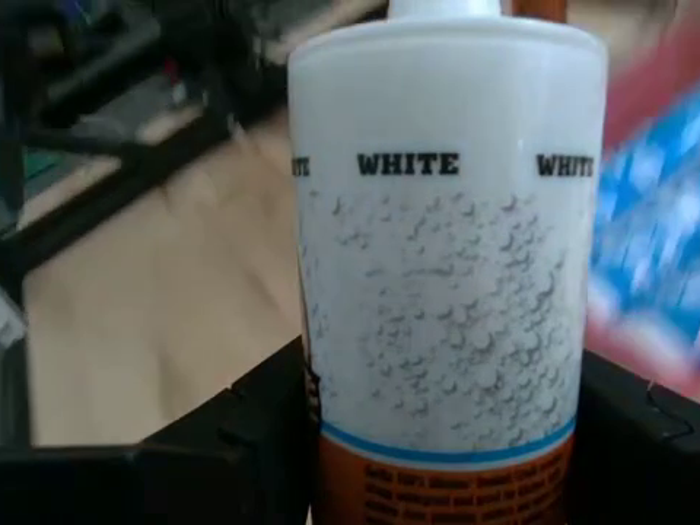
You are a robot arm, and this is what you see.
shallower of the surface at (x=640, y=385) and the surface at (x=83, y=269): surface at (x=640, y=385)
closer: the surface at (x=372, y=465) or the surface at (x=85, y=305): surface at (x=372, y=465)
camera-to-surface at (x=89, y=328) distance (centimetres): 47.5
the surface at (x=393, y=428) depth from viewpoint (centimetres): 6.3
